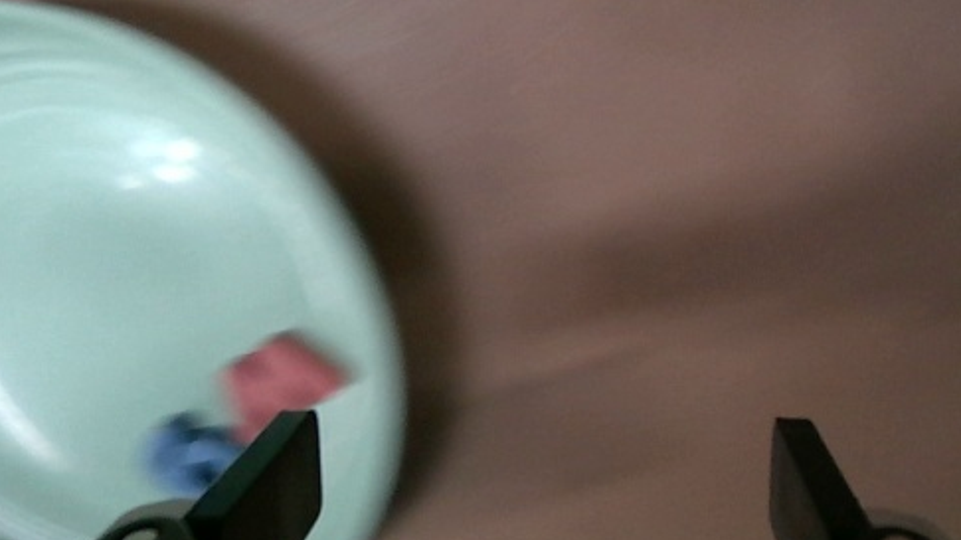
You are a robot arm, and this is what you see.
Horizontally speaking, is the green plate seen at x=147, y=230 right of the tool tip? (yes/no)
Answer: no
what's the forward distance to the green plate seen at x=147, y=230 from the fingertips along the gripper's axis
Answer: approximately 6.1 cm
